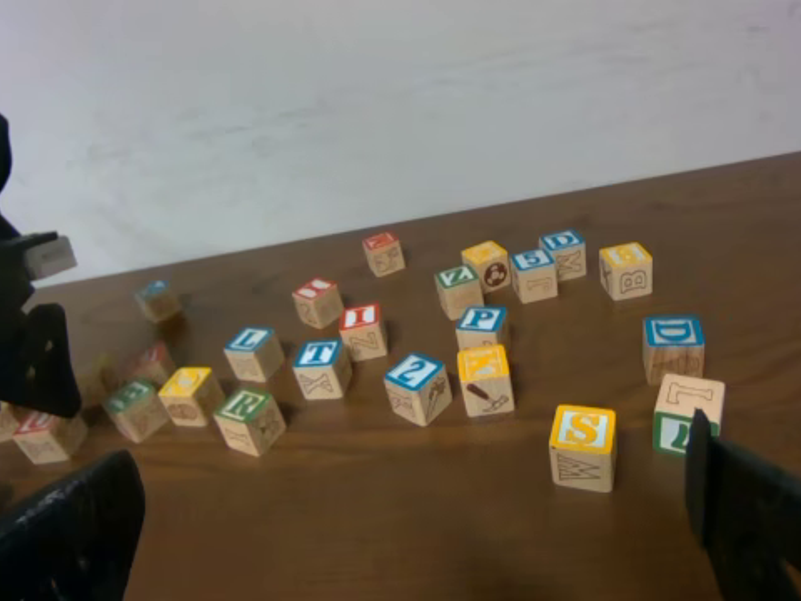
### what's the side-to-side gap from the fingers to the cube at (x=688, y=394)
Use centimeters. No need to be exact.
right by 14 cm

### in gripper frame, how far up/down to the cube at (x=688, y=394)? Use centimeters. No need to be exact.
down by 9 cm

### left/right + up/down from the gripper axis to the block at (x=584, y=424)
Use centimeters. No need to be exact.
right by 9 cm / down by 10 cm

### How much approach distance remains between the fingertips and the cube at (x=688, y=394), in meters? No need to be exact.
0.16 m

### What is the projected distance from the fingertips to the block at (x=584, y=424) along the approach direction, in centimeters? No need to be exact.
15 cm

